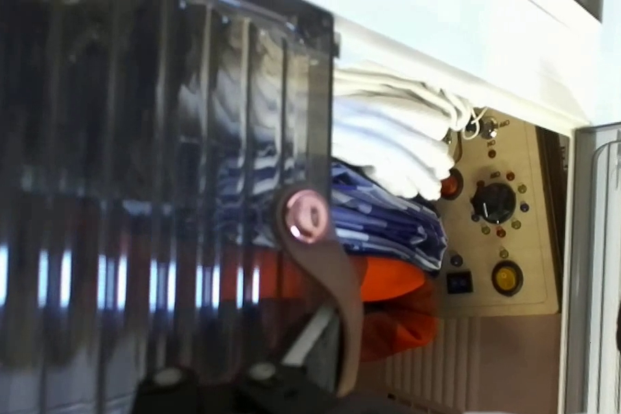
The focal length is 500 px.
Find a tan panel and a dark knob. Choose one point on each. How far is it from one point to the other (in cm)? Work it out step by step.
Tan panel: pixel (527, 288), depth ~ 32.8 cm
Dark knob: pixel (495, 202), depth ~ 34.1 cm
Difference in the image plane ~ 6.0 cm
Depth difference = 34.1 - 32.8 = 1.3 cm
Distance = sqrt(difference in the image plane**2 + depth difference**2) = sqrt(6.0**2 + 1.3**2) = 6.1 cm
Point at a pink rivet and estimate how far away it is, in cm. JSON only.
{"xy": [309, 216], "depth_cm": 16.6}
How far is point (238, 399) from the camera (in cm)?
10.6
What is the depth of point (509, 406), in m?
0.374
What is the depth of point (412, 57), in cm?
20.2
